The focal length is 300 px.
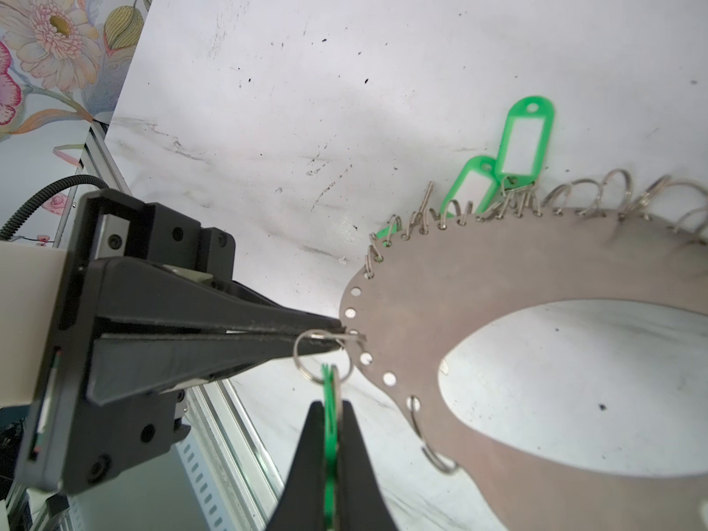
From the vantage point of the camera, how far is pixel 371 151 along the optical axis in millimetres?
218

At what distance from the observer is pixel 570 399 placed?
0.172 m

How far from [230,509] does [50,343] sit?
0.287 metres

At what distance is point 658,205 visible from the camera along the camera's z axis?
0.504 feet

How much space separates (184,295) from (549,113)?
0.200 metres

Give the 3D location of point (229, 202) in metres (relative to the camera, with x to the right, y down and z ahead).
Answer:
(-0.127, -0.060, 0.288)

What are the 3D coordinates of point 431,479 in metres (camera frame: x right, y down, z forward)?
(0.049, 0.130, 0.206)

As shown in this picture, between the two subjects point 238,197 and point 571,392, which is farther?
point 238,197

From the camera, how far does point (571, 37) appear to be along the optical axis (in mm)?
165

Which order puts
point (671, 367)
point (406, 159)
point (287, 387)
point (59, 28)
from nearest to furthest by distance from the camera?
point (671, 367), point (406, 159), point (287, 387), point (59, 28)

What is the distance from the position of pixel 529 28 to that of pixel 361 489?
8.79 inches

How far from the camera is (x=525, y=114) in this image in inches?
6.89

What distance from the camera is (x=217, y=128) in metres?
0.295

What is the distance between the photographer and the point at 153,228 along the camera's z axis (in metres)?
0.125

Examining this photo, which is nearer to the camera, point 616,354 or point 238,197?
point 616,354

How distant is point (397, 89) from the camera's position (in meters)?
0.208

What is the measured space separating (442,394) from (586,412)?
7.1 cm

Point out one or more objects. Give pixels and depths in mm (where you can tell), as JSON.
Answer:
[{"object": "wire ring", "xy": [328, 335]}, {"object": "keyring", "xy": [509, 183]}, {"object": "counter", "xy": [282, 115], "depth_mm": 255}]
